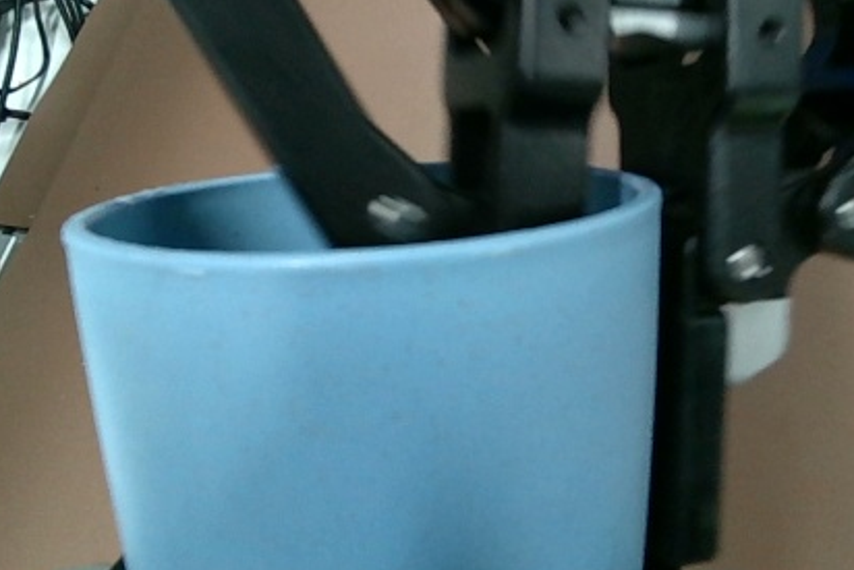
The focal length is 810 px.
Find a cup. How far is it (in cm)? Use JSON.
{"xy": [378, 454], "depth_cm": 8.0}
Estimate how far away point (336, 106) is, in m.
0.095
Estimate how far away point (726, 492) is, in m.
0.399
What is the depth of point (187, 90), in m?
0.591
